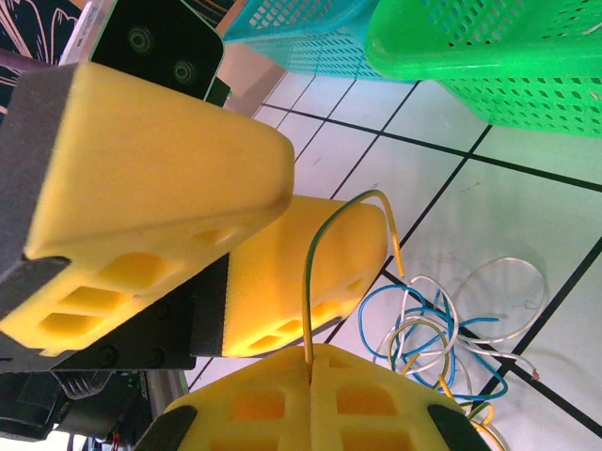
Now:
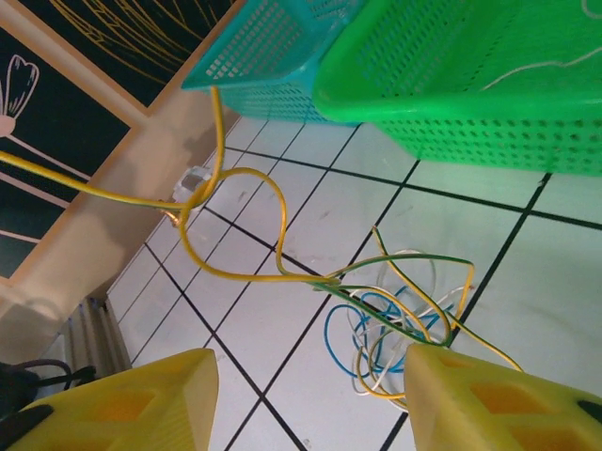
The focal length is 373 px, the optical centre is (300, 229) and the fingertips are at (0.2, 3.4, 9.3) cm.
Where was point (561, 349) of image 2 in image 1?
out of view
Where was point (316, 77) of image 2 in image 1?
[370, 24]
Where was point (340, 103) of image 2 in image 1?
[397, 56]
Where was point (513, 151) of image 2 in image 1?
out of view
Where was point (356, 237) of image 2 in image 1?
[408, 215]
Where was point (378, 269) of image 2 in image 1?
[432, 255]
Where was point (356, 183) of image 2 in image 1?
[413, 151]
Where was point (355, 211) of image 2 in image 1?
[408, 185]
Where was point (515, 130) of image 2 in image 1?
out of view
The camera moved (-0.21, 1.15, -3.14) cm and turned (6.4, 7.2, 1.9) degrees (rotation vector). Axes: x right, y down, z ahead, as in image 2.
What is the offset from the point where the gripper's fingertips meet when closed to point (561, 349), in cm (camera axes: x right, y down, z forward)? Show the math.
Same point in image 1: out of view, so can't triangulate
Depth ~ 17.8 cm
Right of the camera ~ 12.6 cm
Down from the camera ~ 5.8 cm
Offset = (right, down, depth) - fingertips = (12.6, 5.8, 17.8) - (0.2, 3.4, 9.3) = (12.4, 2.4, 8.5) cm
Between the fingers? no
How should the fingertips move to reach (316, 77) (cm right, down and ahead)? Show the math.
Same point in image 1: (370, 24)
Lens distortion: small
Without the rotation = (370, 24) rotated by (-6.4, -7.2, -1.9) degrees = (314, 76)
Shift in x = 314 - 316 = -2 px, too small to triangulate
Depth ~ 28.4 cm
Right of the camera = (x - centre x) * depth / focal length = (316 - 300) * 28.4 / 373 = 1.2 cm
Down from the camera = (y - centre y) * depth / focal length = (77 - 229) * 28.4 / 373 = -11.6 cm
Offset = (right, down, depth) - fingertips = (1.2, -11.6, 28.4) - (0.2, 3.4, 9.3) = (1.0, -15.0, 19.1) cm
Between the fingers? no
